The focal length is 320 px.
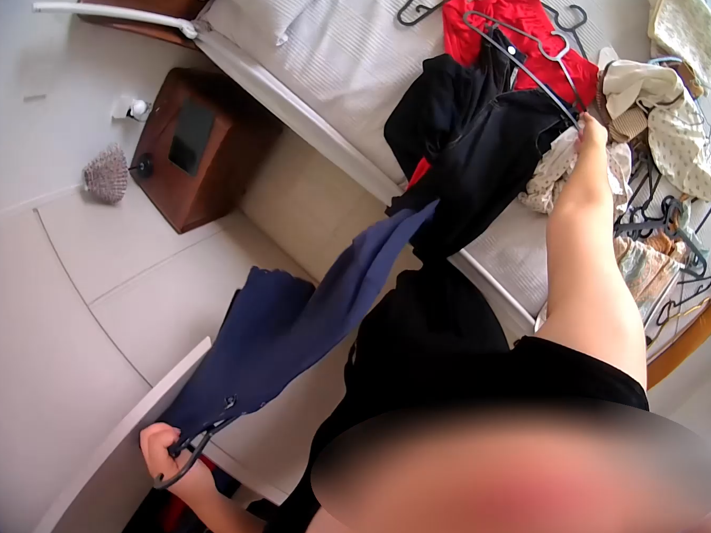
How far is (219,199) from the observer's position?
1.294 meters

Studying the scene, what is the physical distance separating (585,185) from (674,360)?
104.1 cm

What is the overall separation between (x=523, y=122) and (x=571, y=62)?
0.223 meters

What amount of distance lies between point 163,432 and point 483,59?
874 millimetres

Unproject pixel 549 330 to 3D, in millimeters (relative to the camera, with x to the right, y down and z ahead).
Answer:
(152, 53, 221)

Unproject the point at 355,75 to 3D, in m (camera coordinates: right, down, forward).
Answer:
(-0.014, -0.465, 0.694)

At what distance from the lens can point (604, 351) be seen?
0.170m

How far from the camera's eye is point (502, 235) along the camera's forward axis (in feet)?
2.532

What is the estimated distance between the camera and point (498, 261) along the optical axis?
805mm

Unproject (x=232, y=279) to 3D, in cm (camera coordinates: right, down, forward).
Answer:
(-39.1, 4.1, 97.1)

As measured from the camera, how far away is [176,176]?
42.22 inches

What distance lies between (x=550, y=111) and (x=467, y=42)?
0.829ft

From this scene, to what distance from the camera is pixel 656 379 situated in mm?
785

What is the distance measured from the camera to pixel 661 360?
0.746 metres

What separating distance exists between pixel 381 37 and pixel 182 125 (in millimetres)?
800

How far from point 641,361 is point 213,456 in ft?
3.101

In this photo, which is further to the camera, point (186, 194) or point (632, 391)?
point (186, 194)

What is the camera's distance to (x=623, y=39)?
44.4cm

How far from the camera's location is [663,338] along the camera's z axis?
69.0 cm
